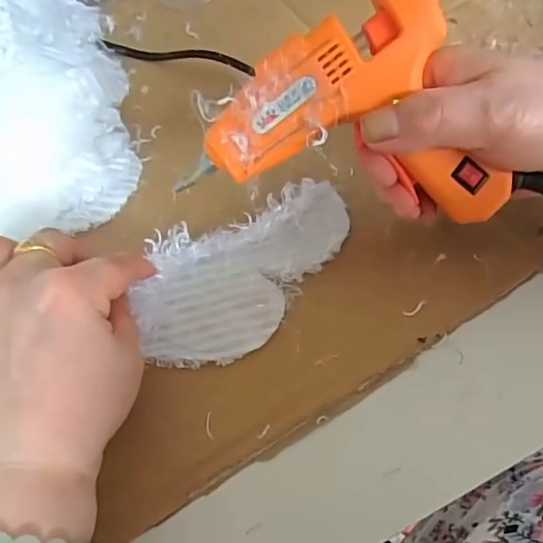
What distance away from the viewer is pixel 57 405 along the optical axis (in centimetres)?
20.2

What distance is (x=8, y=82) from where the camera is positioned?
0.972ft

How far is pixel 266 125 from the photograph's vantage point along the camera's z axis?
0.245 meters

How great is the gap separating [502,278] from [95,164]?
247 mm

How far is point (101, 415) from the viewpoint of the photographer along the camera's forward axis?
0.211m

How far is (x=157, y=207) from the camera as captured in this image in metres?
0.335

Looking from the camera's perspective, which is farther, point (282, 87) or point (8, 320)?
point (282, 87)

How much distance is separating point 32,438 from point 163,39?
31.8 centimetres

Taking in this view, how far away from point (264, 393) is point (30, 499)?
12.1 cm

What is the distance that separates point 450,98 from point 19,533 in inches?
9.34

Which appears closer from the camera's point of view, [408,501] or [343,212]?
[408,501]

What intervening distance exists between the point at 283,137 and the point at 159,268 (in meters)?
0.105

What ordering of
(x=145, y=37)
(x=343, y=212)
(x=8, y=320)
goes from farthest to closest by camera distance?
(x=145, y=37) > (x=343, y=212) > (x=8, y=320)

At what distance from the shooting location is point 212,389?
271 millimetres

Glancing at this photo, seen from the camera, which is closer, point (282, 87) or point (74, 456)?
point (74, 456)

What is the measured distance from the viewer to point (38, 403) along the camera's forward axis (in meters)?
0.200

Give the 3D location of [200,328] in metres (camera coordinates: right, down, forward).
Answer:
(-0.038, 0.033, 0.288)

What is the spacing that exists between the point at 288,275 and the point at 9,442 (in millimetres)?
161

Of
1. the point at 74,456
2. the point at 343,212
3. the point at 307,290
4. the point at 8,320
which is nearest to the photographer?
the point at 74,456

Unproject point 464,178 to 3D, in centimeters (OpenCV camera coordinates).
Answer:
(9.0, -4.0, 25.4)

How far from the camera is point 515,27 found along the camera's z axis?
41.0cm

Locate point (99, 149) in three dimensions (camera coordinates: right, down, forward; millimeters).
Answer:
(-104, -69, 345)

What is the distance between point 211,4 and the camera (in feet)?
1.431
